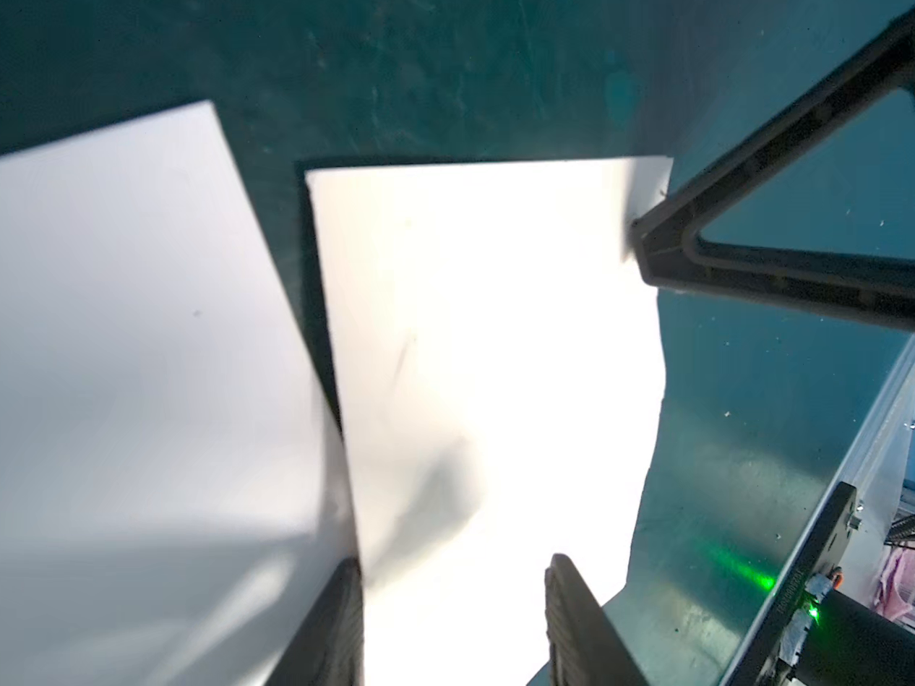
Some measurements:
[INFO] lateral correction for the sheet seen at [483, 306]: 0.6 centimeters to the right
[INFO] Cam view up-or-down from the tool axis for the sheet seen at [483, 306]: Up
